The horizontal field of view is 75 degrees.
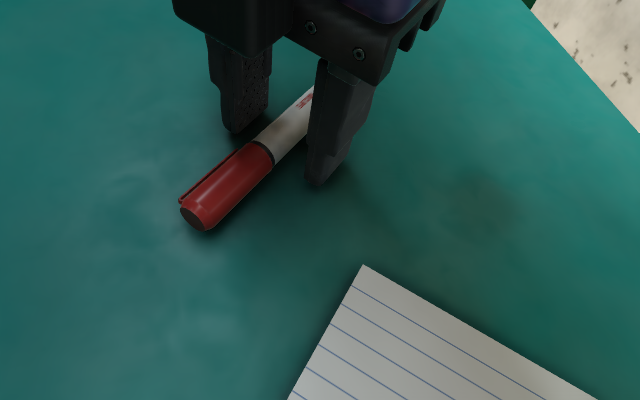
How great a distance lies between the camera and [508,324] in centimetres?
18.8

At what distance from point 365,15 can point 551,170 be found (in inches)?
7.34

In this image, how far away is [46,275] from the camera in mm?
169

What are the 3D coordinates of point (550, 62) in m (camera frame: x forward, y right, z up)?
(0.313, 0.175, 0.104)

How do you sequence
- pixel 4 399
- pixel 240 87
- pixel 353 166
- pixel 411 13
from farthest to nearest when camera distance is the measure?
pixel 353 166
pixel 240 87
pixel 4 399
pixel 411 13

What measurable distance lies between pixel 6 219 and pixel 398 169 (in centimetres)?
18.8

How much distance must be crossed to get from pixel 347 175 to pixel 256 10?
0.12 m

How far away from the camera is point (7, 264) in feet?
0.55

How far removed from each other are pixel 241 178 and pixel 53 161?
0.305 feet

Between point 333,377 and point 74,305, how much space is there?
0.11 metres

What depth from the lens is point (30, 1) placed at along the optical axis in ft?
0.86

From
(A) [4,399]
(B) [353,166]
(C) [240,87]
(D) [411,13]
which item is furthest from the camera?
(B) [353,166]

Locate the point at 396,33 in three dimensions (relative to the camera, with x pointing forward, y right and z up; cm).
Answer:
(11.6, 2.1, 4.7)

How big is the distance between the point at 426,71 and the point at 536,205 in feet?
0.38

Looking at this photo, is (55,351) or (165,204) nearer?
(55,351)

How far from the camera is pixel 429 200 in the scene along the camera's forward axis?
0.22 m

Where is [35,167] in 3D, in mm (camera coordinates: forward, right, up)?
(196, -135, 15)

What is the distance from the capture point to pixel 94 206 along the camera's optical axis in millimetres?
189

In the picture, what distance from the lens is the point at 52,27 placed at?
0.25 metres

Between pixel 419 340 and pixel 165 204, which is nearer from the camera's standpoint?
pixel 419 340

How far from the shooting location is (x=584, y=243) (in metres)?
0.22

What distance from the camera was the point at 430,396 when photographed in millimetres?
158
